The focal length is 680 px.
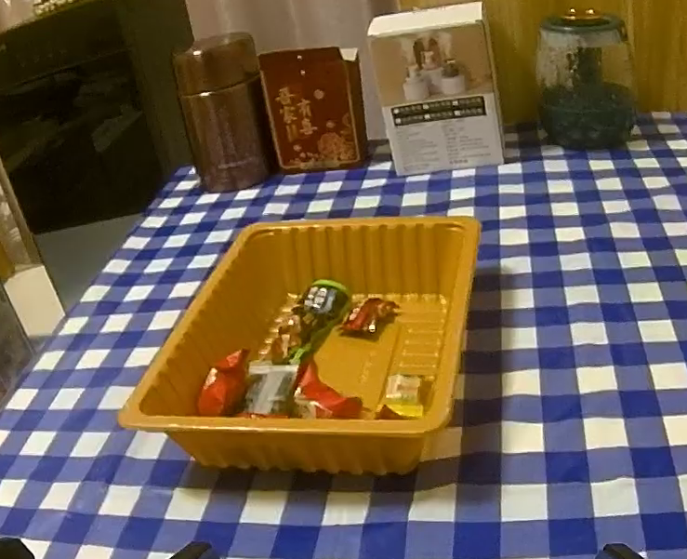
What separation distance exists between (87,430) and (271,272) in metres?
0.220

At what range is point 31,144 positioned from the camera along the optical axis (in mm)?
1127

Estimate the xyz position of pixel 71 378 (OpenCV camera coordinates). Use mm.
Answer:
(-253, 84, 605)

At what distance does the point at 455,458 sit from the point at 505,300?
0.187m

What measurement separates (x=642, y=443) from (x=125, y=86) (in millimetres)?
941

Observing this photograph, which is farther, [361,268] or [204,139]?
[204,139]

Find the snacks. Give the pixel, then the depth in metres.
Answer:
(270, 390), 0.498 metres

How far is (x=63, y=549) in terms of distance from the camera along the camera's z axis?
0.424 m

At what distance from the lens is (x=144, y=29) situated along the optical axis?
1074 mm

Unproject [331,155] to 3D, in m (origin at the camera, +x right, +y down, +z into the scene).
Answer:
(-0.017, -0.161, 0.896)

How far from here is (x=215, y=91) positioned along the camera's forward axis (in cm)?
85.9

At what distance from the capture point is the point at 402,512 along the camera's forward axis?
0.403m

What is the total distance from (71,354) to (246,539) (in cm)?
32.4

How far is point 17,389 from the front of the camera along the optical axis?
608 millimetres

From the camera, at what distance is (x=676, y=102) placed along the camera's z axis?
885 millimetres

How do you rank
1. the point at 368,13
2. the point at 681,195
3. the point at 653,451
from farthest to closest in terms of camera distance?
the point at 368,13
the point at 681,195
the point at 653,451

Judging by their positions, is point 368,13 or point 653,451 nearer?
point 653,451

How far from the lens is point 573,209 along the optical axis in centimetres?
69.9
